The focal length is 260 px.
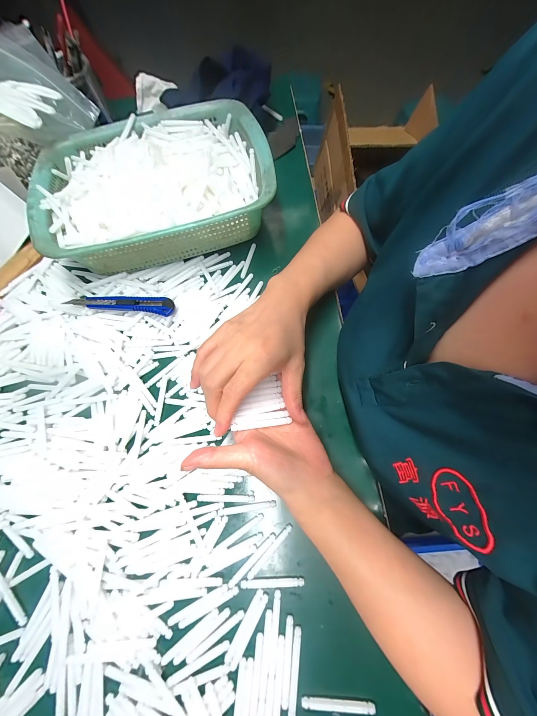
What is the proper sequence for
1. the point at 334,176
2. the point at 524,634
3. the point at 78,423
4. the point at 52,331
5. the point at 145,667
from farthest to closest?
the point at 334,176 → the point at 52,331 → the point at 78,423 → the point at 145,667 → the point at 524,634

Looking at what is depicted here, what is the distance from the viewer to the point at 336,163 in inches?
22.00

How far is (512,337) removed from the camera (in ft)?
0.496

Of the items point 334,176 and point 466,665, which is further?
point 334,176

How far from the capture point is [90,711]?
21.3 centimetres

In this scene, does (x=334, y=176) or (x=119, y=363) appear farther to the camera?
(x=334, y=176)

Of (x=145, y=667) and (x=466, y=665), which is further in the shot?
(x=145, y=667)

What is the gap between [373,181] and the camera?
0.282 metres

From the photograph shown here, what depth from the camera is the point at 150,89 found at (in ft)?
1.353

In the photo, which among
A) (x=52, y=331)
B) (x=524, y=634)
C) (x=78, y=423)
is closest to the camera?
(x=524, y=634)

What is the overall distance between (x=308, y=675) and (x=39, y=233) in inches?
19.88

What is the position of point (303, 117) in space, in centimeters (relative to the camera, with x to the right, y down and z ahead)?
(17.3, -120.1, 129.9)

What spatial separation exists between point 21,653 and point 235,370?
0.310 m

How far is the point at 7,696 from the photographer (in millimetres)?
217

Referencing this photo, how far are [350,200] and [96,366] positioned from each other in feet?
1.172

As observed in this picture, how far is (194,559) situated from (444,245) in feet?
1.072

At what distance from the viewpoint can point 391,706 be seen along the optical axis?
0.209 meters

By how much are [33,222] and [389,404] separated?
0.424m

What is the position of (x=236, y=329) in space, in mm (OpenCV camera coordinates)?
(-30, -27, 240)

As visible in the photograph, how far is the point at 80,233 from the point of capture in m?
0.313

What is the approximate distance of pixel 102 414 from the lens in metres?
0.295

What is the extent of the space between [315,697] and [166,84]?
2.506 ft

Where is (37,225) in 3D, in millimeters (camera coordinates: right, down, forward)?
(-261, -150, 294)
